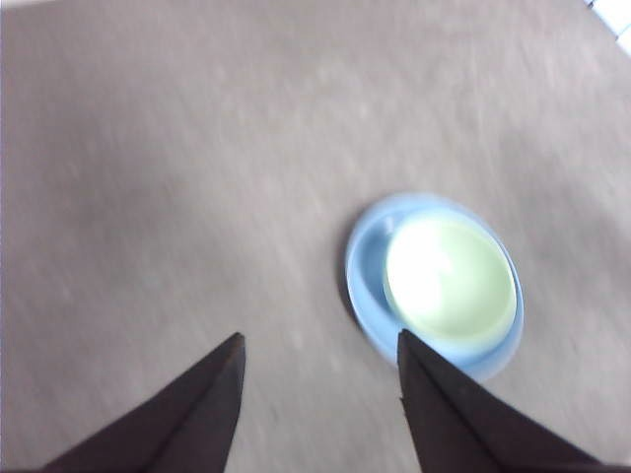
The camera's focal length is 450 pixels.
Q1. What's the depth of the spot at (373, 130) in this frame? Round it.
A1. Somewhere near 56 cm.

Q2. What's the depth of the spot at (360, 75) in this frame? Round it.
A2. Somewhere near 59 cm.

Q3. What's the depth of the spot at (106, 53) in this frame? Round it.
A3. Somewhere near 49 cm.

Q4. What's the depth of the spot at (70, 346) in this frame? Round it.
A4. Somewhere near 37 cm.

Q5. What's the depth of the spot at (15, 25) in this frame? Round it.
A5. Somewhere near 47 cm.

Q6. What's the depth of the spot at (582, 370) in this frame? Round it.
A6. Somewhere near 50 cm.

